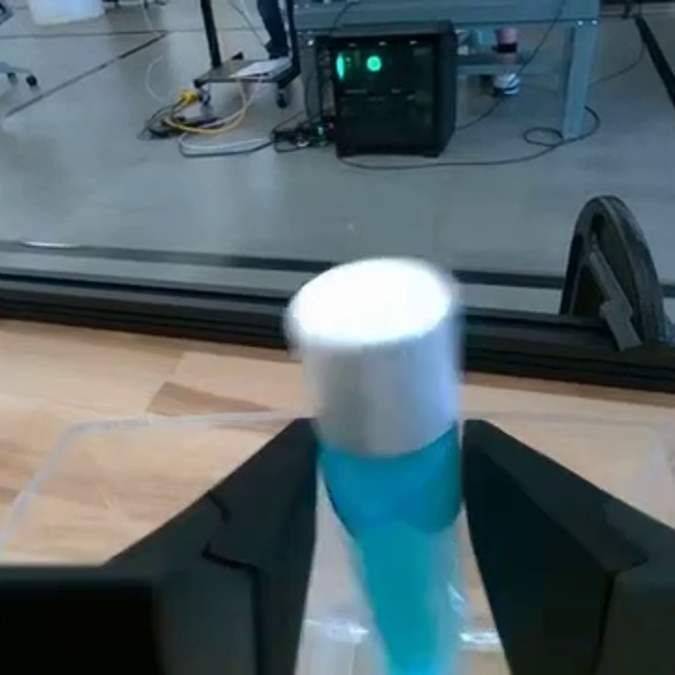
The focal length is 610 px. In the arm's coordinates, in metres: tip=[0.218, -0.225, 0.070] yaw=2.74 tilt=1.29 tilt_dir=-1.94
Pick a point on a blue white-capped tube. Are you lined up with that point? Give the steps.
Blue white-capped tube: at (385, 422)
Going straight down, the gripper lands at: (391, 443)
Offset right in the image: about 0.000 m
Offset up in the image: about -0.012 m (measured in the arm's xy plane; from this camera angle, the point appears above the landing spot)
Image right, in the arm's axes = (cos(yaw), sin(yaw)) = (cos(2.74), sin(2.74)) = (-0.920, 0.391)
Image up, in the arm's axes = (-sin(yaw), cos(yaw)) = (-0.391, -0.920)
Move = offset right * image right + offset up * image up = 0.000 * (-0.920, 0.391) + (-0.012) * (-0.391, -0.920) = (0.005, 0.011) m
Goal = tip + move = (0.218, -0.225) + (0.005, 0.011) = (0.223, -0.214) m
Distance to move = sqrt(0.005^2 + 0.011^2) = 0.012 m
Lined up (within 0.02 m)? 0.012 < 0.02, so yes
